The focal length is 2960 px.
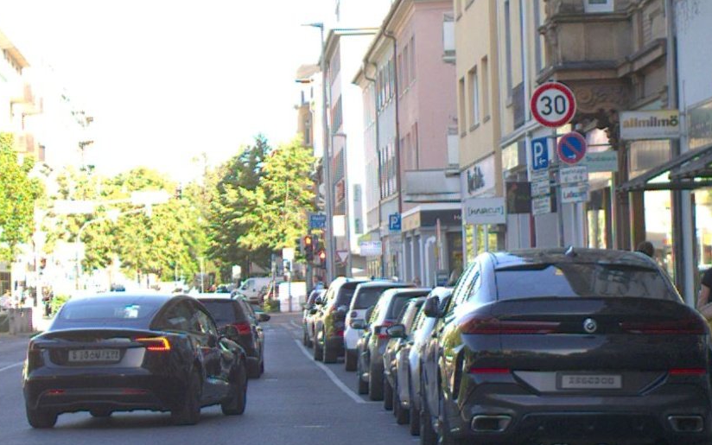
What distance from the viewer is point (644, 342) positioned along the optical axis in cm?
2066

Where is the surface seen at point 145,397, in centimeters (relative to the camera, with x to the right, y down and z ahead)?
(-217, 179, 3041)

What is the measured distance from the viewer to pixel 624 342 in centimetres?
2073

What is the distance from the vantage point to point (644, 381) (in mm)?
20535

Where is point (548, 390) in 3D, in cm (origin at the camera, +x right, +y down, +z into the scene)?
(134, 116, 2076)

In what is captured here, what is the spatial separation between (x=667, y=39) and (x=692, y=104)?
313 centimetres

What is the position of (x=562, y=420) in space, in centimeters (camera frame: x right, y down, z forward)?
(144, 137, 2068)

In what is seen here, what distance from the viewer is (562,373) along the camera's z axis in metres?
20.7

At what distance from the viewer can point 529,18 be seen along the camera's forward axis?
67.3 meters

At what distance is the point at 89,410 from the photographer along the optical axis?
3081cm

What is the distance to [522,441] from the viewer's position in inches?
819

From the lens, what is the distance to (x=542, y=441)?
20.7 meters

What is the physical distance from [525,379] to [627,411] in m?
0.74

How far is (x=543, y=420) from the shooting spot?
2063cm
